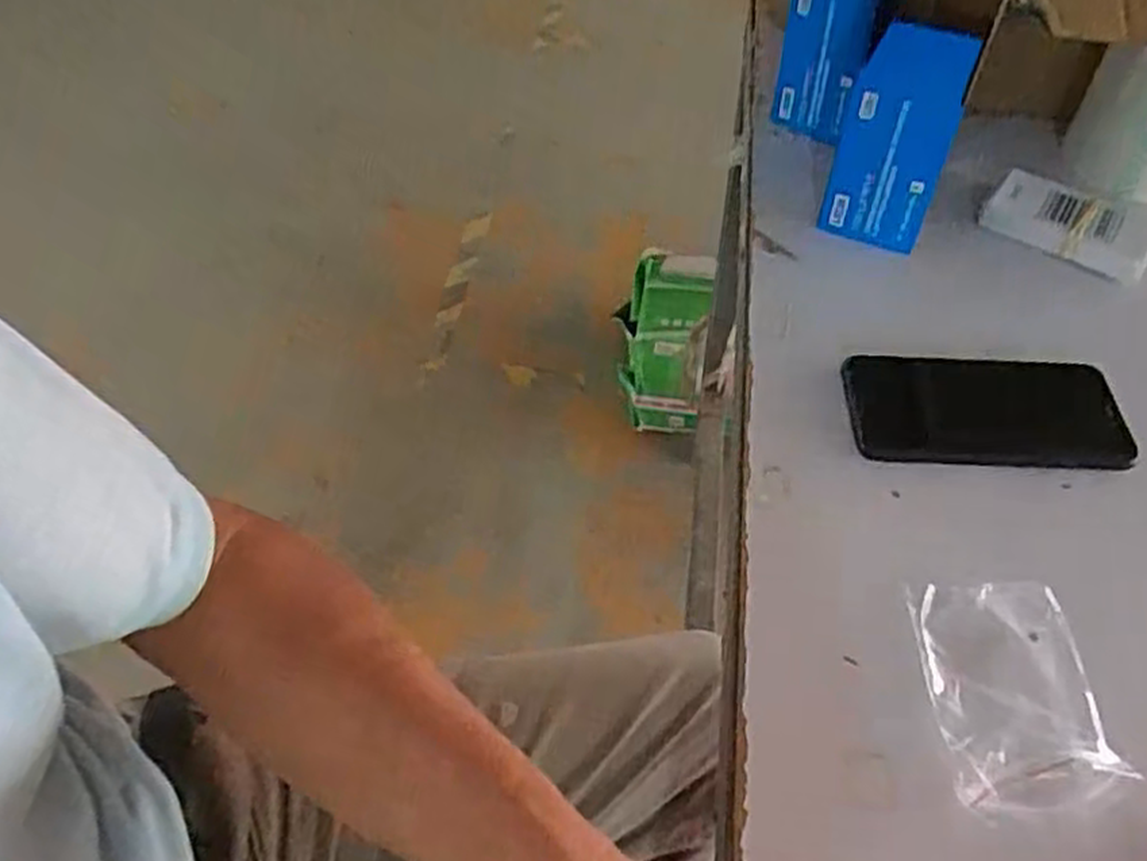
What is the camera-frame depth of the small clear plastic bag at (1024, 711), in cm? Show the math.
Opposite edges: (990, 582), (1057, 811)
True size parallel to the image plane ≈ 10.8 cm
Size in pixels = sqrt((1057 - 990)^2 + (811 - 582)^2) = 239 px
Focal length ≈ 890 px
Distance from the camera = focal length * true size / size in pixels = 890 * 10.8 / 239 = 40.2 cm
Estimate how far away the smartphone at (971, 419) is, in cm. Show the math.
Opposite edges: (847, 410), (1126, 421)
True size parallel to the image plane ≈ 16.6 cm
Size in pixels = sqrt((1126 - 847)^2 + (421 - 410)^2) = 279 px
Distance from the camera = focal length * true size / size in pixels = 890 * 16.6 / 279 = 53.0 cm
